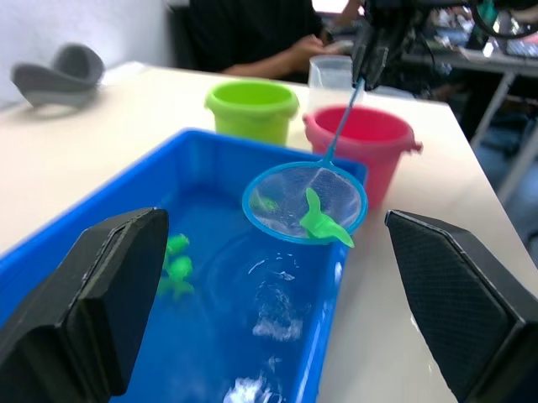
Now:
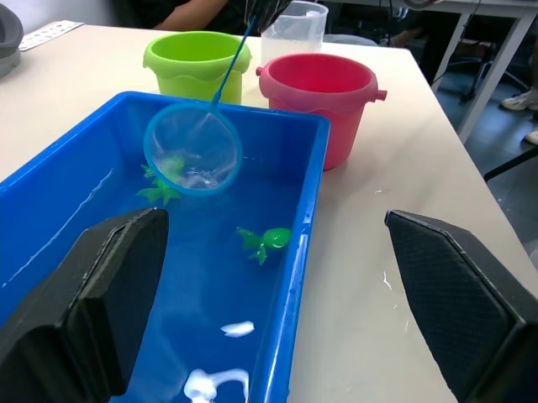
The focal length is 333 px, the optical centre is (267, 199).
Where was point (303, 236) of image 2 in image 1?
[337, 264]
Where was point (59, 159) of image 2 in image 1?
[130, 181]
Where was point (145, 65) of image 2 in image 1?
[205, 107]
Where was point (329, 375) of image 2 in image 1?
out of view
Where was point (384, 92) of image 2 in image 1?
[420, 143]
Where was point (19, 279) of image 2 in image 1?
hidden
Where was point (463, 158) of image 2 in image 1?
[498, 211]
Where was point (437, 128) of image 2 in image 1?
[473, 181]
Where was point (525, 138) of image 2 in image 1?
out of view
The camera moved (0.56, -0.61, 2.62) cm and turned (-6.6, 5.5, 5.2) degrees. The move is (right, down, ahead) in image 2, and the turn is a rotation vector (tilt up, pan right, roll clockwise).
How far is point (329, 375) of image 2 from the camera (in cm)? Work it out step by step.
Match in image 1: out of view, so can't triangulate
Depth by eye ≈ 17.5 cm
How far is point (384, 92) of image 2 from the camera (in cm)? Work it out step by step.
Match in image 1: (420, 143)
Lens distortion: small
Without the rotation = (420, 143) rotated by (6.6, -5.5, -5.2) degrees = (379, 93)
Disparity in x = 379 - 384 = -5 px, too small to triangulate
Depth by eye ≈ 29.8 cm
